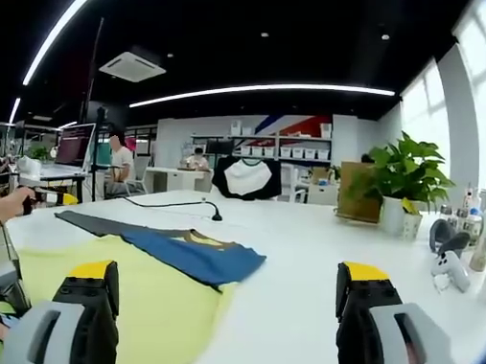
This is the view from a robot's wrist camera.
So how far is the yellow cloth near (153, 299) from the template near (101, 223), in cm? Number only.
38.1
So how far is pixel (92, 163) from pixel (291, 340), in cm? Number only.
227.3
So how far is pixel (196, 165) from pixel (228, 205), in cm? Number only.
387.9
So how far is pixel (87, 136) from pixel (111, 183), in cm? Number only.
164.8
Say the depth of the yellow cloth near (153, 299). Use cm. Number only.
23.1
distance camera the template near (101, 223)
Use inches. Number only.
18.8
